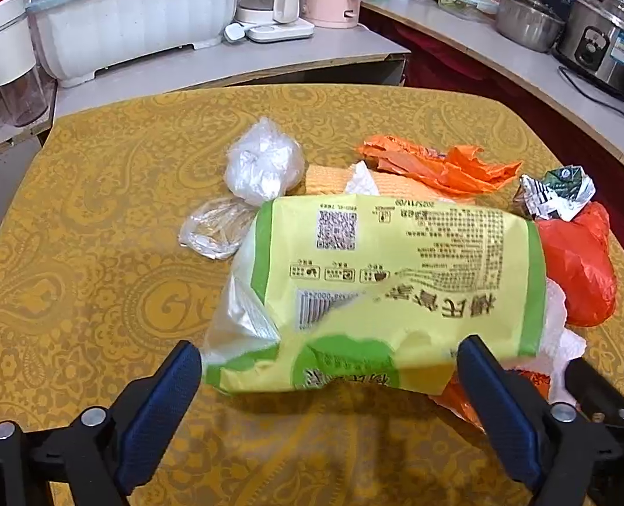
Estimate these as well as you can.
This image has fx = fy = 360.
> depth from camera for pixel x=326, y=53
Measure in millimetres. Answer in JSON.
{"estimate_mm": 597}
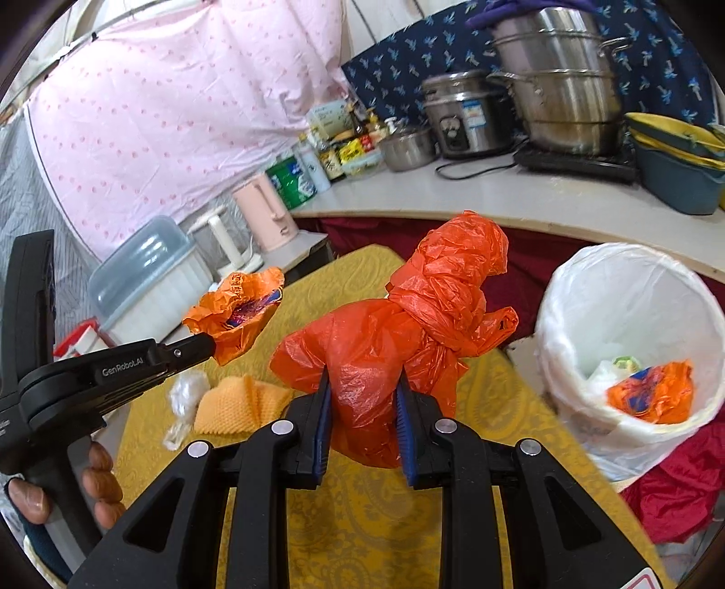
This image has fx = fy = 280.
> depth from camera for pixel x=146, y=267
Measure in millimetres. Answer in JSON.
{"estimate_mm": 619}
